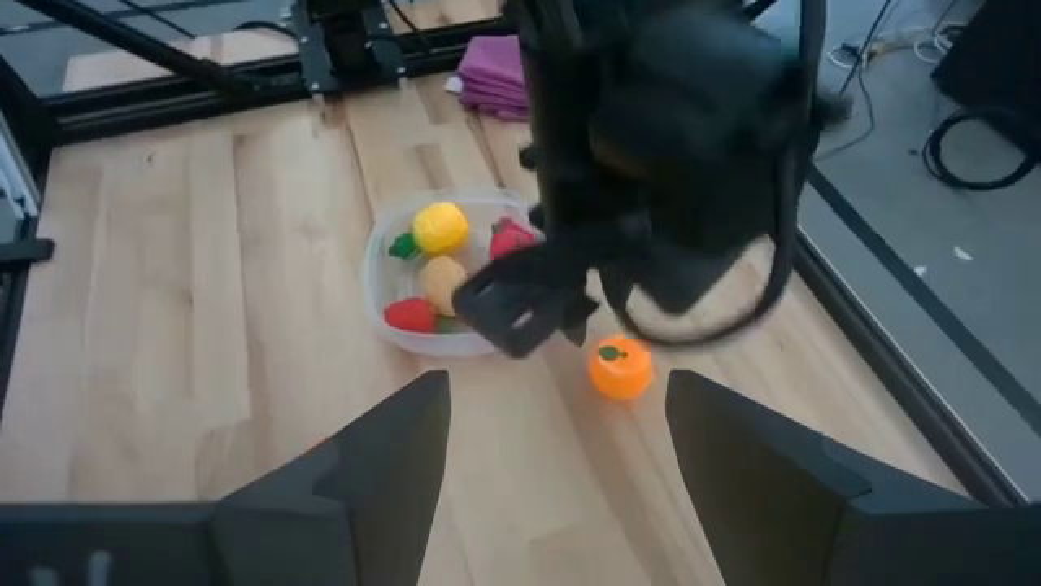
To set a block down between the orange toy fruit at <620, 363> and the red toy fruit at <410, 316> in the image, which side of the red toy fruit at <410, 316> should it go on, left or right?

right

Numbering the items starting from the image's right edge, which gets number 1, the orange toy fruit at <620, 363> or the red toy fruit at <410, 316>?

the orange toy fruit

